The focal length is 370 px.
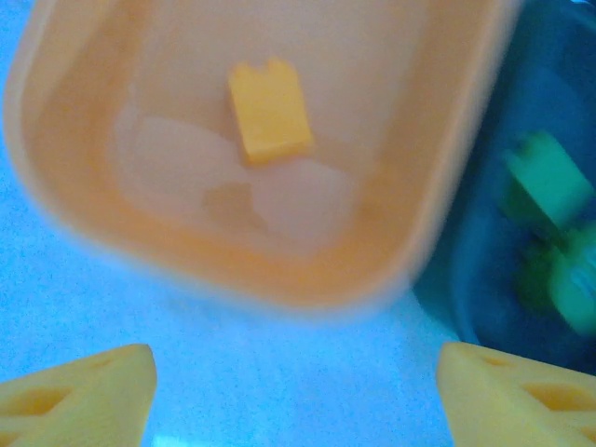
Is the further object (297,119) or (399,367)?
(399,367)

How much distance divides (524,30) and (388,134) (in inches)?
3.23

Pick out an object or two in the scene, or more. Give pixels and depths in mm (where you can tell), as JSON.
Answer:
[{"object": "desk", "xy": [280, 373], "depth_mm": 208}, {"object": "yellow-orange tub", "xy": [187, 270], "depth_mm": 170}, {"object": "dark teal tub", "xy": [475, 280]}]

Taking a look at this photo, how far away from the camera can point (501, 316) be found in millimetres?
231

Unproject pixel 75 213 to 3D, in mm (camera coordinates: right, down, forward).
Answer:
(-79, -4, 132)

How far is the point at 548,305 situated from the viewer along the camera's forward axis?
0.21m

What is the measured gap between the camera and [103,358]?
8.1 centimetres

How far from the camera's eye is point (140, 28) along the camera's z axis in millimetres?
182

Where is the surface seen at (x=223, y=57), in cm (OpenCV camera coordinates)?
(-3.7, -9.0, 19.5)

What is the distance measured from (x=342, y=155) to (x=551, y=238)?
0.13 m

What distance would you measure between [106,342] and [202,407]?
6.3 cm

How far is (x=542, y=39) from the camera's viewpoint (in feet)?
0.57

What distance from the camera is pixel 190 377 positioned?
19.9cm

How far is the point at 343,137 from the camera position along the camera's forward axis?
0.21 m

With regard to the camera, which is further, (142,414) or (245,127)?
(245,127)

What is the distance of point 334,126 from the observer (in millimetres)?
207

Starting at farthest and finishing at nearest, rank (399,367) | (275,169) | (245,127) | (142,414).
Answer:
(399,367) > (275,169) > (245,127) > (142,414)

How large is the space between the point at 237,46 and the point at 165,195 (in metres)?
0.09
